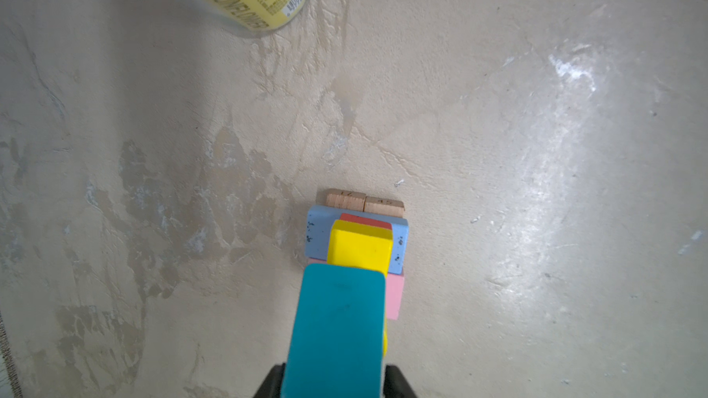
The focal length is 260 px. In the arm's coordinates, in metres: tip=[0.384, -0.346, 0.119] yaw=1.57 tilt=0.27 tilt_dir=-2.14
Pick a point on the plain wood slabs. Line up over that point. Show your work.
Plain wood slabs: at (370, 202)
Spot straight below the gripper: (333, 358)
Offset right in the image ≈ 0.003 m
Offset up in the image ≈ 0.027 m
Image right, in the arm's axes = (cos(yaw), sin(yaw)) = (cos(1.57), sin(1.57)) = (0.001, 1.000)
Image up, in the arm's axes = (-sin(yaw), cos(yaw)) = (-1.000, 0.001)
Move = offset right × image right + offset up × image up = 0.003 × (0.001, 1.000) + 0.027 × (-1.000, 0.001) = (-0.027, 0.003) m
Goal = tip + move = (0.384, -0.346) + (-0.027, 0.003) = (0.357, -0.343) m
Length of the move = √((-0.027)² + 0.003²) = 0.027 m
Already lined up (within 0.02 m)? 0.027 ≥ 0.02, so no
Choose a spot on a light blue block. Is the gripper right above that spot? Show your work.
Light blue block: at (315, 239)
Spot straight below the gripper: (333, 358)
Offset right in the image ≈ -0.028 m
Offset up in the image ≈ 0.009 m
Image right, in the arm's axes = (cos(yaw), sin(yaw)) = (cos(1.57), sin(1.57)) = (0.001, 1.000)
Image up, in the arm's axes = (-sin(yaw), cos(yaw)) = (-1.000, 0.001)
Move = offset right × image right + offset up × image up = -0.028 × (0.001, 1.000) + 0.009 × (-1.000, 0.001) = (-0.009, -0.028) m
Goal = tip + move = (0.384, -0.346) + (-0.009, -0.028) = (0.375, -0.374) m
Length of the move = √((-0.009)² + (-0.028)²) = 0.029 m
Lined up (within 0.02 m)? 0.029 ≥ 0.02, so no
